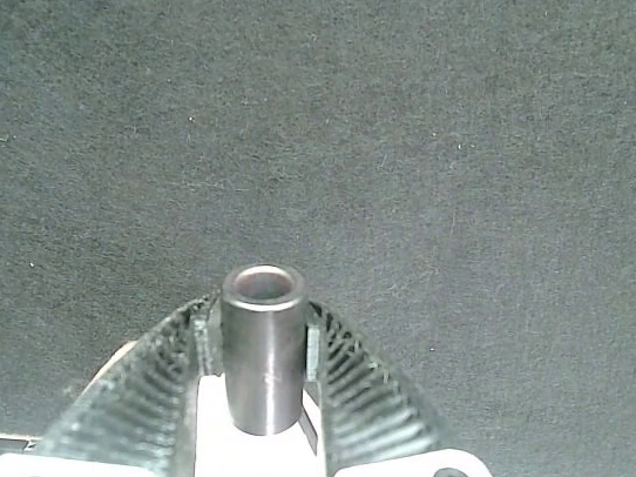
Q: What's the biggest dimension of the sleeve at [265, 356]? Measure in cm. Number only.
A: 4.1
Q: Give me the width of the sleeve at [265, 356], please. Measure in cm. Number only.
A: 1.9
